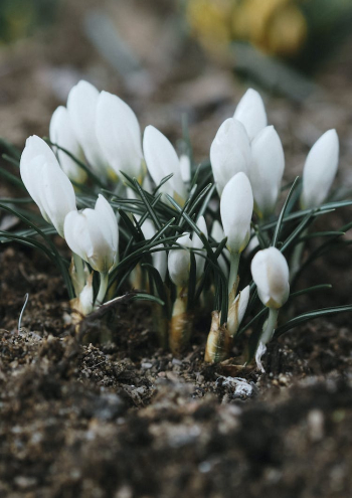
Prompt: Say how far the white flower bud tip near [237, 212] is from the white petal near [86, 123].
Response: 8.6cm

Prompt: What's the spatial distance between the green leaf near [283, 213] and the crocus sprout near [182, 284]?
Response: 5.2cm

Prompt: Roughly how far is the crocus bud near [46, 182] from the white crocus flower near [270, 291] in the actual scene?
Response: 9.8cm

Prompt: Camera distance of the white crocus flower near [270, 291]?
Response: 32.1cm

